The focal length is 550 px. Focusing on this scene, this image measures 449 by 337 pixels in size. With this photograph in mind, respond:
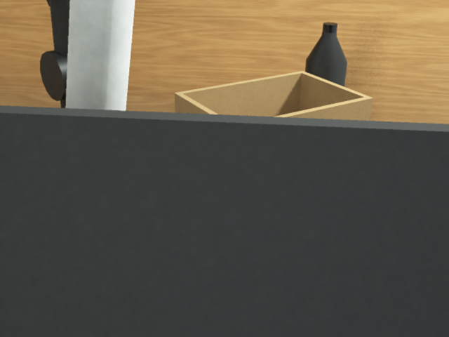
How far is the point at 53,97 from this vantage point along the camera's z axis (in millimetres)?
1208

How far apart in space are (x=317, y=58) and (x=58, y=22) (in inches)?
21.36

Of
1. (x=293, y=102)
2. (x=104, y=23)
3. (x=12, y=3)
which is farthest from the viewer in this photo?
(x=12, y=3)

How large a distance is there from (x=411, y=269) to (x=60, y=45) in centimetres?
87.8

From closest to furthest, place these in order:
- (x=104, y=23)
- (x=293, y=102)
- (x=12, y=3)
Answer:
1. (x=104, y=23)
2. (x=293, y=102)
3. (x=12, y=3)

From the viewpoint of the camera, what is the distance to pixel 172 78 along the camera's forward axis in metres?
1.57

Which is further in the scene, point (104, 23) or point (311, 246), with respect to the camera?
point (104, 23)

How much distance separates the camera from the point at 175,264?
58.3 centimetres

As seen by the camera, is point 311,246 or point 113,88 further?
point 113,88

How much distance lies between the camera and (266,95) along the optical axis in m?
1.10

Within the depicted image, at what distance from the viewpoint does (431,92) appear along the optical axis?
1.54m

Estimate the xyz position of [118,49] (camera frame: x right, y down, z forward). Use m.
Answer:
(-0.127, -0.142, 0.656)

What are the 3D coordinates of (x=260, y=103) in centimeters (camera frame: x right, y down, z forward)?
(7.3, -13.1, 110.3)

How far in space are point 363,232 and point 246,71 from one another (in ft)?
3.48

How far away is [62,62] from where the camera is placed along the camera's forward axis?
115.0 centimetres

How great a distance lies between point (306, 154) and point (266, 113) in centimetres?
61.2

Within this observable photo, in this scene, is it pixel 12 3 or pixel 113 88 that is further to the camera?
pixel 12 3

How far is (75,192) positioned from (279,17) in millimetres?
1064

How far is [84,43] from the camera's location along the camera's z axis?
64.3cm

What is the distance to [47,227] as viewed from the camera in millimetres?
575

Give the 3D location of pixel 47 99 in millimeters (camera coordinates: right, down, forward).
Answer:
(-527, -206, 1631)

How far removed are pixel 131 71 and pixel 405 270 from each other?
1171 mm

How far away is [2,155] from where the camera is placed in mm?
541
